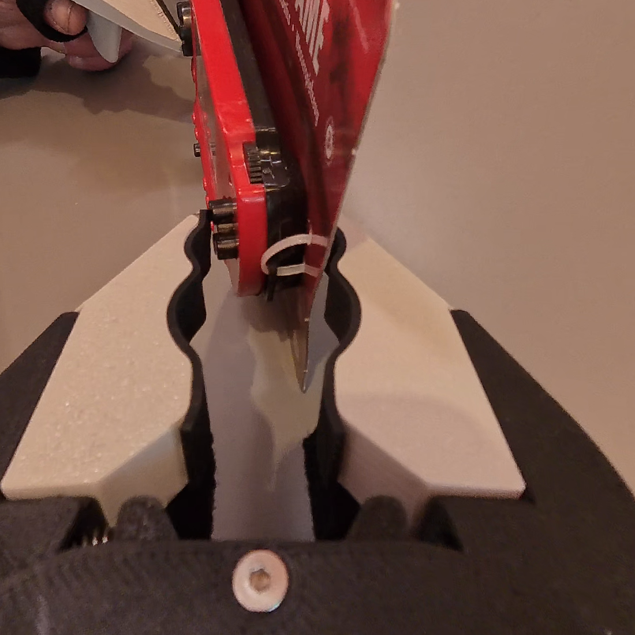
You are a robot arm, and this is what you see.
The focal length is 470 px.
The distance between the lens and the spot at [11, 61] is 308 mm.
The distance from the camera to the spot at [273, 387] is 188 mm.
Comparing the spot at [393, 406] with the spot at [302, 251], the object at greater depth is the spot at [302, 251].
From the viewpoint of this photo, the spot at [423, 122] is 225 mm away.
